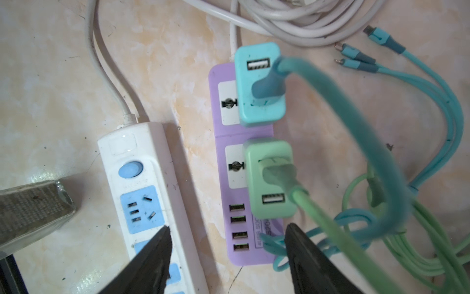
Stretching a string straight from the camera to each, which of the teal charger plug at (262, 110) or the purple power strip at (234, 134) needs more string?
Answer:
the purple power strip
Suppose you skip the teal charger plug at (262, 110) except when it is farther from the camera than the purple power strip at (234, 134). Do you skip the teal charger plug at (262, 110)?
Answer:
yes
